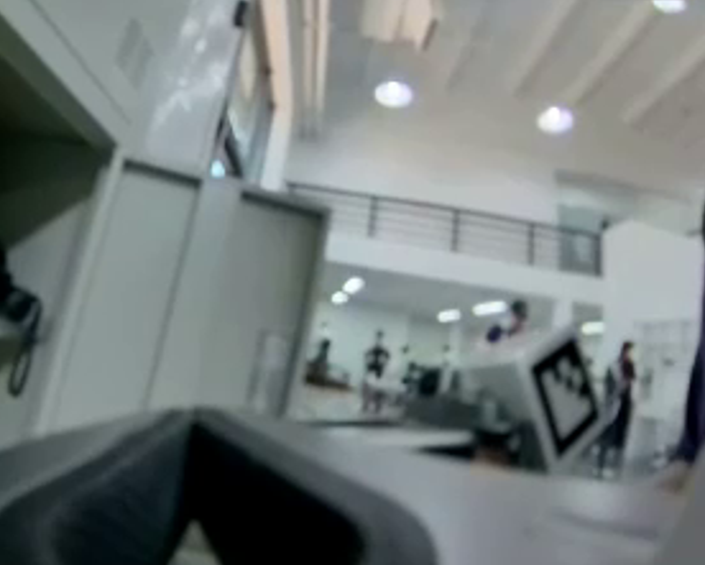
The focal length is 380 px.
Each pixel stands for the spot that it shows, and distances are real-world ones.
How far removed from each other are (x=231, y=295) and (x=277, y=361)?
88 mm

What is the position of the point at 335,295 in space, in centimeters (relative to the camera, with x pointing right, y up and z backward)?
(-22.7, -18.4, -570.9)

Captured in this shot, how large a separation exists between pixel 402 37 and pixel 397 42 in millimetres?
105

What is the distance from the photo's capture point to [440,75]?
15.959 feet

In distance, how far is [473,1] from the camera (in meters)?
3.772

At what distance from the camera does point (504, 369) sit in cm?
20.9

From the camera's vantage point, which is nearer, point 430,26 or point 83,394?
point 83,394

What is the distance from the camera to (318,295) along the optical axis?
440 mm

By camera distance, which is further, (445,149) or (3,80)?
(445,149)

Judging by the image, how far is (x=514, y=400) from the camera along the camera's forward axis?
0.672 ft

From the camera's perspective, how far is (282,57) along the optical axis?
4248 mm

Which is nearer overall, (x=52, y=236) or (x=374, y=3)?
(x=52, y=236)

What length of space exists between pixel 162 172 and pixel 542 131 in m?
6.458

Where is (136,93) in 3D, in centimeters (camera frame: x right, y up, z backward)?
(-22.3, 20.9, -34.1)

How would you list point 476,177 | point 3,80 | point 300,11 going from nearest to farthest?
1. point 3,80
2. point 300,11
3. point 476,177

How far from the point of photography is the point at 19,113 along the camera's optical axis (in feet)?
0.897

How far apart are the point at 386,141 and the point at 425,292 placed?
2240mm

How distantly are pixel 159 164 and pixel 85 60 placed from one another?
13.8 cm

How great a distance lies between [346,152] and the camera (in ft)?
18.551

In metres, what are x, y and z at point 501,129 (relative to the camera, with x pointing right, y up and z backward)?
(2.255, 2.087, -5.584)

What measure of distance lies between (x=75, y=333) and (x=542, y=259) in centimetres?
640.7

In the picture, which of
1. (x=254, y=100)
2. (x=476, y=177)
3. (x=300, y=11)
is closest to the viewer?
(x=300, y=11)

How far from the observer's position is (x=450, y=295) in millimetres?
5831
